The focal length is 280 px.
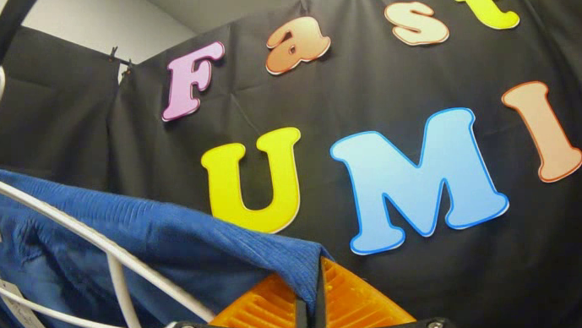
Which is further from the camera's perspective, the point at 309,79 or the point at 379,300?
the point at 309,79

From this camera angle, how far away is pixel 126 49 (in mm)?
1560

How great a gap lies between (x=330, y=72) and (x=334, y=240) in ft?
1.791

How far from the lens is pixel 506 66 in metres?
0.530

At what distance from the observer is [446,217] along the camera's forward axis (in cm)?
50.8

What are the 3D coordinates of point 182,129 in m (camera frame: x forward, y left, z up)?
(0.939, 0.406, 0.134)

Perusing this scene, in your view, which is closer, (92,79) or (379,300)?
(379,300)

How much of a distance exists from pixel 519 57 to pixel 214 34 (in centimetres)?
118.4

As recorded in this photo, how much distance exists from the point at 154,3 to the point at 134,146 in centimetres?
198.8

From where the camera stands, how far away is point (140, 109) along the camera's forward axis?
41.13 inches

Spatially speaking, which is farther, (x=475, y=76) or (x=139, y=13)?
(x=139, y=13)

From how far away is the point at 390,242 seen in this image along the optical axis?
1.782ft

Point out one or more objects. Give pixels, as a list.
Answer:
- white hanger [46, 237]

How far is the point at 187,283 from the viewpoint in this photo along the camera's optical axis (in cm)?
15.9

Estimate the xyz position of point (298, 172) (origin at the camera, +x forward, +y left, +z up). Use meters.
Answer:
(0.721, -0.020, -0.025)

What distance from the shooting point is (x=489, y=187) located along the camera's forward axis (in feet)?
1.577

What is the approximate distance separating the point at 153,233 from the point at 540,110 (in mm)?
806

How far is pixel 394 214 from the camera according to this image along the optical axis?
562 millimetres
